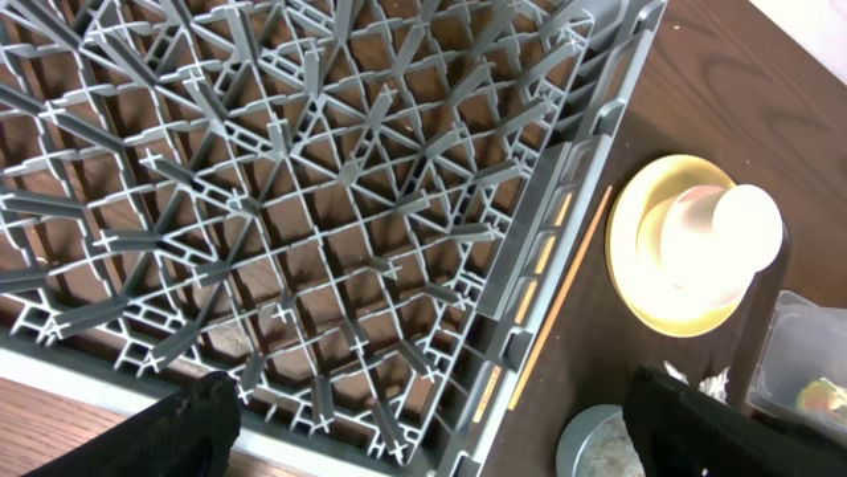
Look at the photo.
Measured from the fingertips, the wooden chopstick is 37.5 centimetres away.
